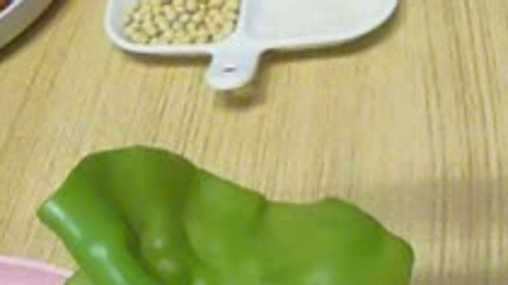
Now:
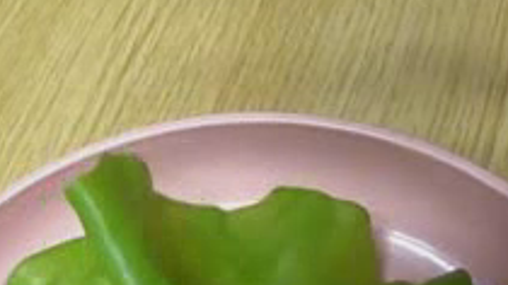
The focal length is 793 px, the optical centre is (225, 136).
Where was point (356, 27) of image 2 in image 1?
[38, 195]
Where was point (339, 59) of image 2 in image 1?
[27, 218]
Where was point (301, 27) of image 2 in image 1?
[5, 201]
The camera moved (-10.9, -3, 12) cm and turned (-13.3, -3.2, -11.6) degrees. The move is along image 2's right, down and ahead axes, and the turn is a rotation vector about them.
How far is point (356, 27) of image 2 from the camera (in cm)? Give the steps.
Same point in image 1: (38, 195)
Lens distortion: too large to triangulate
Estimated depth ≈ 25.7 cm
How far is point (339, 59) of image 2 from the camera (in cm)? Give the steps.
Same point in image 1: (27, 218)
Lens distortion: too large to triangulate
Estimated depth ≈ 25.2 cm
